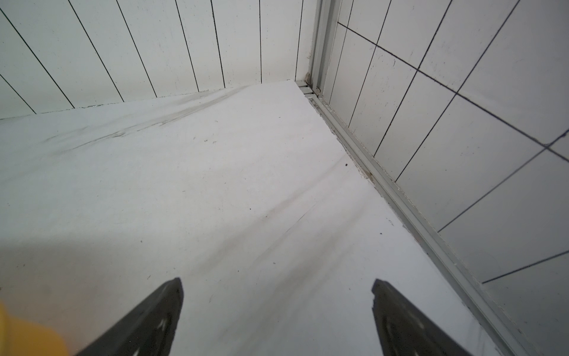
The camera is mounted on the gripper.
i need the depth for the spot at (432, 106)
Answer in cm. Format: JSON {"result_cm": 23.1}
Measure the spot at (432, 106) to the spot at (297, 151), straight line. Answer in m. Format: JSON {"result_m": 0.166}
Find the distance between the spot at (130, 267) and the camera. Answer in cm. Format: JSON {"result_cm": 17.4}
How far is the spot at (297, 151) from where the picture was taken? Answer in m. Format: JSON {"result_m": 0.280}
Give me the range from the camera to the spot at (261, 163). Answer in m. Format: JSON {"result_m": 0.260}
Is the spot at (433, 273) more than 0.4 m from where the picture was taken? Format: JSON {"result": false}
